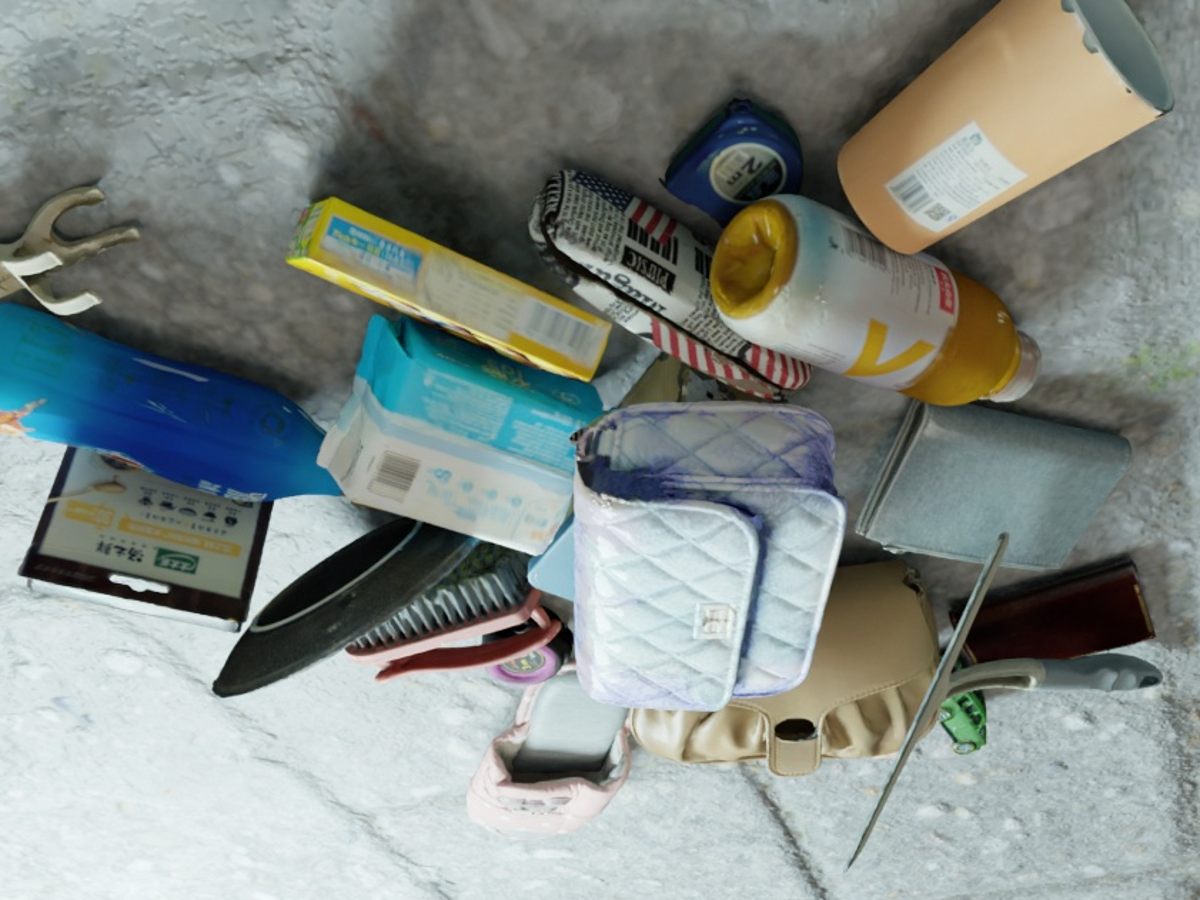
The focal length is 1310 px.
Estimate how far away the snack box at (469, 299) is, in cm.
61.3
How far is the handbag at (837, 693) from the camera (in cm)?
84.0
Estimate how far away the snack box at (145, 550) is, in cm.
71.1
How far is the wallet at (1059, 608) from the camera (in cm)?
87.6
